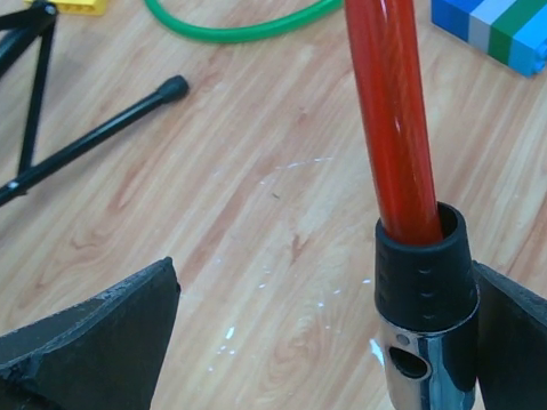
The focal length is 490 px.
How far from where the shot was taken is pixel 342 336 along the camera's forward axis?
31.8cm

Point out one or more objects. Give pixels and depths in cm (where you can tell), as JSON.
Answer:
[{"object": "red cable", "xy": [388, 85]}, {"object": "worktop", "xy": [266, 199], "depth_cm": 37.8}]

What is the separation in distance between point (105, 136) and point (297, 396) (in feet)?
0.851

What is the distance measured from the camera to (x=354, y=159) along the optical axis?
1.214 feet

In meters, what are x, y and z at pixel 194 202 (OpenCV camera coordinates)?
(-0.061, -0.002, 0.397)

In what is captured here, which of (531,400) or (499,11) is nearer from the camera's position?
(531,400)

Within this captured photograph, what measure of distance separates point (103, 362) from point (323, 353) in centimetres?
23.4

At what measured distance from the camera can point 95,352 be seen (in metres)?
0.098

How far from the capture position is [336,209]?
35.7 cm

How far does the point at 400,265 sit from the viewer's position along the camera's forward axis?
105mm

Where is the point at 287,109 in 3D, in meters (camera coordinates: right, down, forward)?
(0.012, -0.079, 0.409)

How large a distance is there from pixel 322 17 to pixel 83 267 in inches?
11.48

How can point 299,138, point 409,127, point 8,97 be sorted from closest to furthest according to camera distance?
point 409,127
point 299,138
point 8,97

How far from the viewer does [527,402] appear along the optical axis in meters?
0.098

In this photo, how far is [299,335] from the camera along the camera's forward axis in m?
0.327

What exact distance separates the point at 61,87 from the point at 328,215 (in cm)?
30.8

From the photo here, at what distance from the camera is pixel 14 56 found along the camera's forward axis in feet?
1.412

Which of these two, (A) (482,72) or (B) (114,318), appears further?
(A) (482,72)
